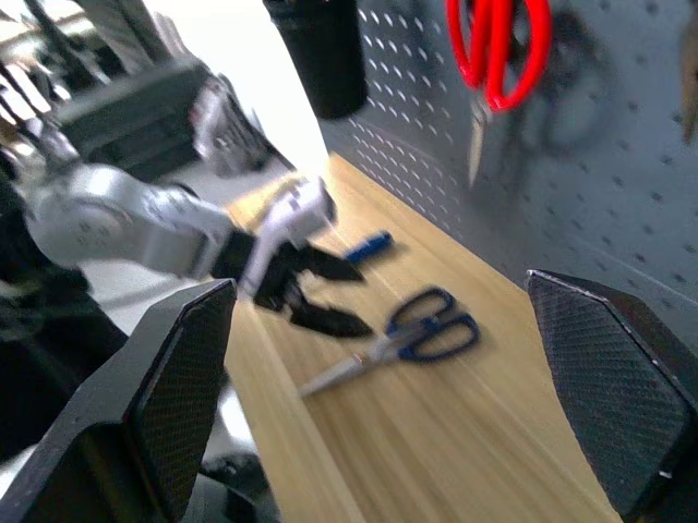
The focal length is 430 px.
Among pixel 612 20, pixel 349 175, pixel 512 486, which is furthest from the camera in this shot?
pixel 349 175

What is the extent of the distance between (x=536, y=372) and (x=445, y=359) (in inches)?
2.86

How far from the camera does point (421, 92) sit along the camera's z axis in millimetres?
390

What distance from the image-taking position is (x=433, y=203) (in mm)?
494

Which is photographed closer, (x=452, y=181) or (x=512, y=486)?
(x=512, y=486)

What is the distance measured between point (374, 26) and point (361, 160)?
24.6 cm

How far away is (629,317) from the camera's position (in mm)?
71

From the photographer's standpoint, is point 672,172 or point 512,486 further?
point 512,486

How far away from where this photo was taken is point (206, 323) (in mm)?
83

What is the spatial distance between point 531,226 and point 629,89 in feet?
0.479

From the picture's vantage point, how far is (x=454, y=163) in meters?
0.409

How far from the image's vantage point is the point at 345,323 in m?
0.368

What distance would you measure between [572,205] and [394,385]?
199mm

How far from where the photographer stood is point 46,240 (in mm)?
289

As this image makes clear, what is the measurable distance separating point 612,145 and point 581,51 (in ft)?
0.185

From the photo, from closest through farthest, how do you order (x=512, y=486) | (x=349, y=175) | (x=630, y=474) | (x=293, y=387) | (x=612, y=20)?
1. (x=630, y=474)
2. (x=612, y=20)
3. (x=512, y=486)
4. (x=293, y=387)
5. (x=349, y=175)

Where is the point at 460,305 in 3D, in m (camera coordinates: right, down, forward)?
(0.113, 0.043, 0.414)

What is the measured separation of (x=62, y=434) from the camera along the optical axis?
56 millimetres

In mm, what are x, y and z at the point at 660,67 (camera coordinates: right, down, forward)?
(153, -94, 205)

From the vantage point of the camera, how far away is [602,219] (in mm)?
286

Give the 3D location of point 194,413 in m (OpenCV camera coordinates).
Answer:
(-0.026, 0.027, 0.076)

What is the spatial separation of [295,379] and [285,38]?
0.299 meters

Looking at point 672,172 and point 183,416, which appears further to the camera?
point 672,172
